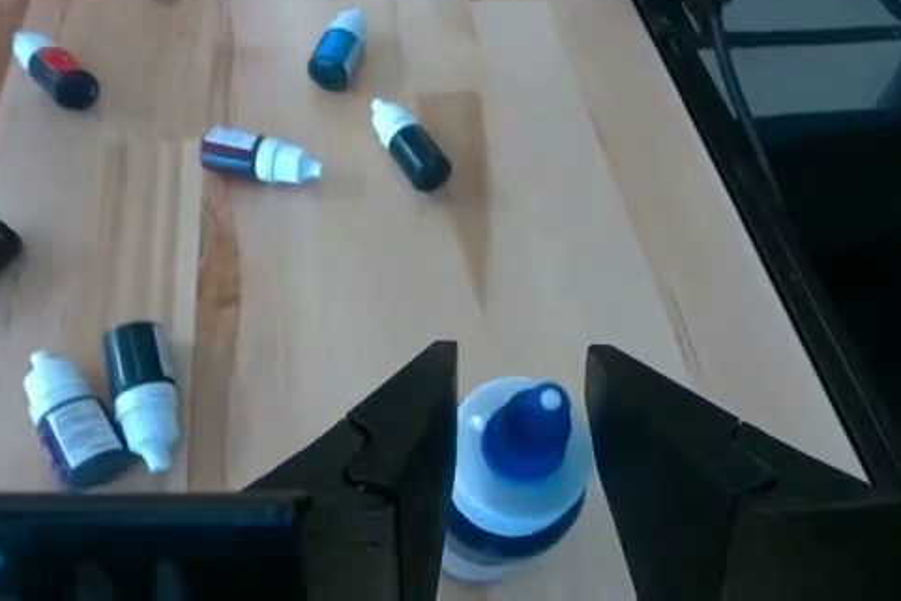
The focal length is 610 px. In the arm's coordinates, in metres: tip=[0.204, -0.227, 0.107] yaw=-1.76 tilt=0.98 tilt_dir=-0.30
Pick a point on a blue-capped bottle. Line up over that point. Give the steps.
Blue-capped bottle: at (516, 470)
Where the gripper would land: (457, 516)
Gap right in the image ≈ -0.003 m
Gap up in the image ≈ -0.016 m (measured parallel to the ground, though from here the point appears above the landing spot)
Image right, in the arm's axes = (cos(yaw), sin(yaw)) = (cos(-1.76), sin(-1.76)) = (-0.188, -0.982)
Image up, in the arm's axes = (-sin(yaw), cos(yaw)) = (0.982, -0.188)
Move = gap right × image right + gap up × image up = -0.003 × (-0.188, -0.982) + (-0.016) × (0.982, -0.188) = (-0.015, 0.006) m
Target = tip + move = (0.204, -0.227) + (-0.015, 0.006) = (0.189, -0.221) m
Distance to move = √((-0.015)² + 0.006²) = 0.016 m
Already lined up (within 0.02 m)? 0.016 < 0.02, so yes
